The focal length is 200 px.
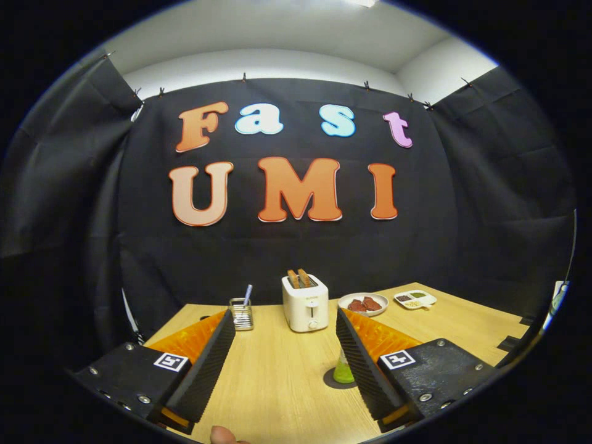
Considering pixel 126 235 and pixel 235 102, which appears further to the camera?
pixel 235 102

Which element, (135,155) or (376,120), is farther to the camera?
(376,120)

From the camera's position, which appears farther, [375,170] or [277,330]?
[375,170]

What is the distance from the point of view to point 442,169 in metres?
1.011

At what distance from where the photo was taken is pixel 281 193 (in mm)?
780

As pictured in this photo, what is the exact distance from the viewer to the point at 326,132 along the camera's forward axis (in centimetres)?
85.4

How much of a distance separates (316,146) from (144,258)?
0.928m

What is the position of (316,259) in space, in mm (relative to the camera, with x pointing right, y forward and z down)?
(83, 790, 170)

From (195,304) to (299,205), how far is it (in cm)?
63.7

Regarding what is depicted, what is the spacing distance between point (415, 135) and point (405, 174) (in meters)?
0.385

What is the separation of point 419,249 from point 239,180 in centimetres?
94.9

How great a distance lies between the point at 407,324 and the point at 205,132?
1.150m

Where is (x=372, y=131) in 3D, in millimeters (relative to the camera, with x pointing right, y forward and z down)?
(405, 912, -551)

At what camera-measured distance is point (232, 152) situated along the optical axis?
77.0cm

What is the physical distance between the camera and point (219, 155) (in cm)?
76.1

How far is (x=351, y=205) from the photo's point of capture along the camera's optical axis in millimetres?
835

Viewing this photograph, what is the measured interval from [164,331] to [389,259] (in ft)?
3.190

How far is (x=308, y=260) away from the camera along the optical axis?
0.784m

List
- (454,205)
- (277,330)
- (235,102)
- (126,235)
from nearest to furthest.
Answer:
(277,330)
(126,235)
(235,102)
(454,205)

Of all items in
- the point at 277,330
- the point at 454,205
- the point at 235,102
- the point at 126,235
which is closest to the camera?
the point at 277,330

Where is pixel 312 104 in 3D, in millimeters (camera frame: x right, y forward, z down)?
(92, 870, -692)

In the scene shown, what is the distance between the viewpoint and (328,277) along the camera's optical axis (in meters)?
0.796

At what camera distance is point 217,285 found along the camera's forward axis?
732mm
